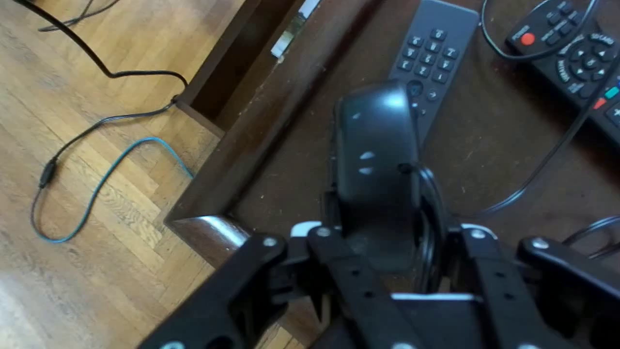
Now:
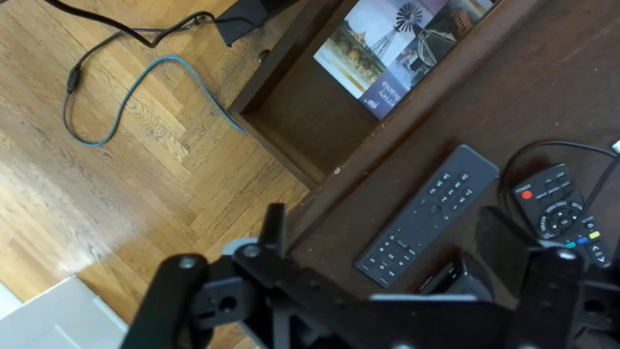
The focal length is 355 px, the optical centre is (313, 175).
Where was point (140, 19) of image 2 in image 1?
[120, 108]
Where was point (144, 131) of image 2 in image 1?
[115, 218]
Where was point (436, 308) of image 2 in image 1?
on the gripper
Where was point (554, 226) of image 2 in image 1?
[579, 71]
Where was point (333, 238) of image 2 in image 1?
[291, 175]
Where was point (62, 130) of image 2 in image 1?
[27, 229]
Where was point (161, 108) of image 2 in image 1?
[135, 191]
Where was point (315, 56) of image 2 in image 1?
[272, 51]
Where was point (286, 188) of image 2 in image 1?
hidden
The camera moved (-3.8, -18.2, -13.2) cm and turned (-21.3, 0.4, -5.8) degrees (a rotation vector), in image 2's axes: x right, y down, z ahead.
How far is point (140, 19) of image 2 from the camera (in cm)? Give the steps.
Match in image 1: (120, 108)
Lens distortion: small
With the camera's turn undone = (120, 108) rotated by (21.3, -0.4, 5.8) degrees = (100, -72)
Disparity in y = -72 - 19 = -91 px
Pixels from centre = -72 - 175 = -247 px
Depth = (focal length * move down - pixels from centre * move ahead) / disparity = (355 * (-18.2) - (-247) * (-13.2)) / (-91) = (-6461 - 3260.4) / (-91) = -9721.4 / (-91) = 106.8 cm
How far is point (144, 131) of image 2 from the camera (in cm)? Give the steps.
Match in image 1: (115, 218)
Lens distortion: small
With the camera's turn undone = (115, 218) rotated by (21.3, -0.4, 5.8) degrees = (108, 62)
Disparity in y = 62 - 131 = -69 px
Pixels from centre = 62 - 175 = -113 px
Depth = (focal length * move down - pixels from centre * move ahead) / disparity = (355 * (-18.2) - (-113) * (-13.2)) / (-69) = (-6461 - 1491.6) / (-69) = -7952.6 / (-69) = 115.3 cm
